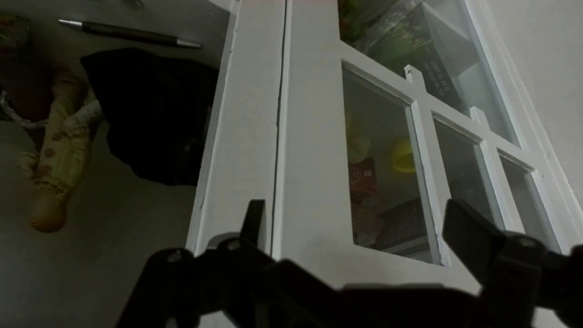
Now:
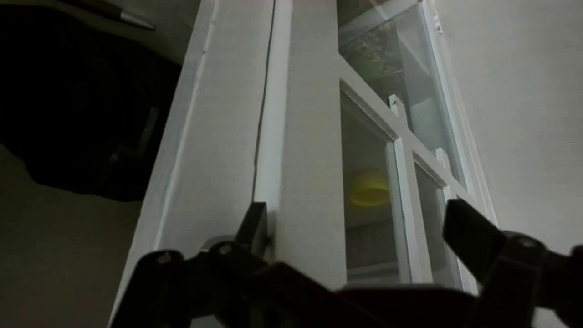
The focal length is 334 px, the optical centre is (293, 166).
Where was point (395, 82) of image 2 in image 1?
[426, 53]
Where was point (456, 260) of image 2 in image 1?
[499, 206]
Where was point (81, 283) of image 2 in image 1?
hidden
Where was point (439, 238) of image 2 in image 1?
[481, 189]
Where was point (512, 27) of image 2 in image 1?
out of view
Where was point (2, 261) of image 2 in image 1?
[124, 249]
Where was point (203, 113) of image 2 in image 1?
[233, 93]
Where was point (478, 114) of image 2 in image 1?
[530, 68]
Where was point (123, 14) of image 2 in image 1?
[178, 41]
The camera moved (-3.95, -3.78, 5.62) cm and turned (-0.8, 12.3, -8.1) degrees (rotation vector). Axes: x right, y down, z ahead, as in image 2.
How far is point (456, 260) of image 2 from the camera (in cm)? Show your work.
Match in image 1: (499, 206)
Lens distortion: small
With the camera's turn undone = (499, 206) rotated by (0.8, -12.3, 8.1) degrees = (404, 219)
Shift in x = 404 − 456 = -52 px
Pixels from centre = 404 − 293 = 111 px
Depth = (focal length × move right − pixels from centre × move ahead) / shift = (334 × (-3.95) − 111 × 5.62) / (-52) = (-1319.3 − 623.82) / (-52) = -1943.12 / (-52) = 37.4 cm
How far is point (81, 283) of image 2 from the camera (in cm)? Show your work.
Match in image 1: hidden, so can't triangulate
Estimated depth ≈ 46.7 cm
